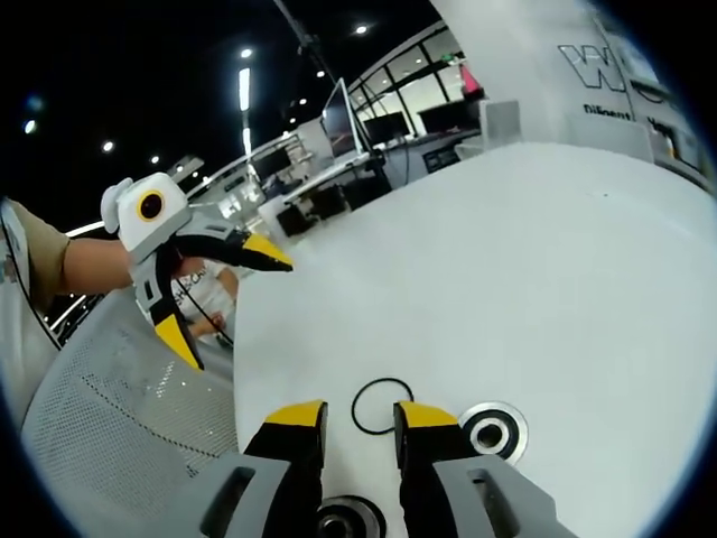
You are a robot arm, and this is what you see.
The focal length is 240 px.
Behind point column 344, row 339, at a greater camera distance, sits point column 465, row 118, by 166 centimetres.
The range from the camera to point column 374, row 484 is 10 centimetres.
In this photo, of point column 406, row 129 and point column 343, row 307, the more distant one is point column 406, row 129.
The estimated distance from point column 465, row 118 to point column 374, row 484 is 282 centimetres.
Point column 543, row 235 appears at a camera distance of 21 centimetres.
